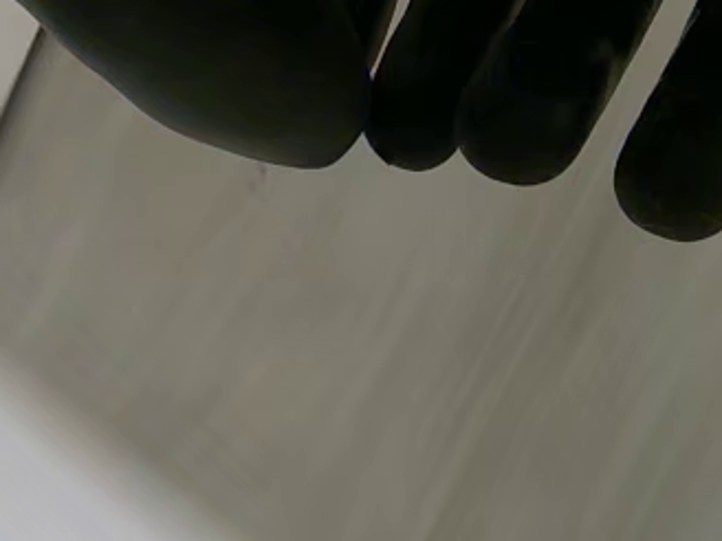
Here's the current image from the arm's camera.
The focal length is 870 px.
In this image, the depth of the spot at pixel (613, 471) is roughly 22.3 in.
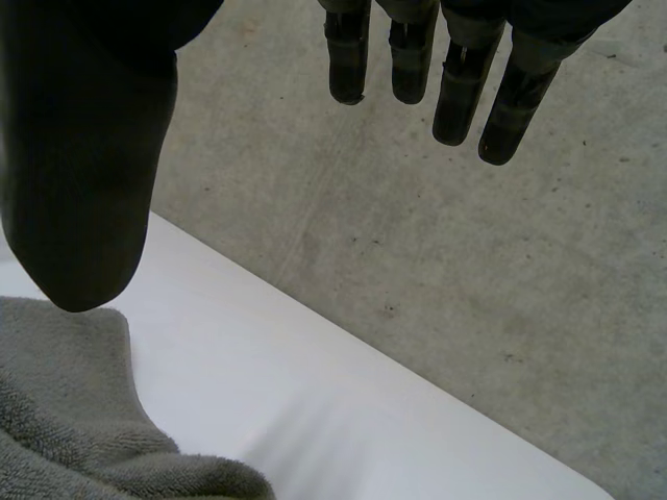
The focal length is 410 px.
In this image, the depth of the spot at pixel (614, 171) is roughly 23.0 in.
